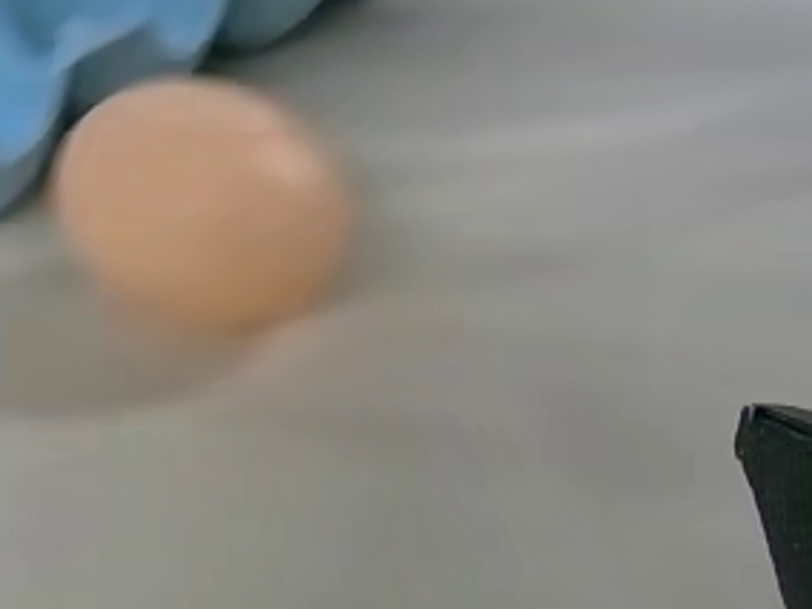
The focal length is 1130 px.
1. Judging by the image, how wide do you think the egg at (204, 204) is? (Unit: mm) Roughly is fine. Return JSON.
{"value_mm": 50}
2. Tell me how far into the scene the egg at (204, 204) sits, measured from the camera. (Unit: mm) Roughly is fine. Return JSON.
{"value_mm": 179}
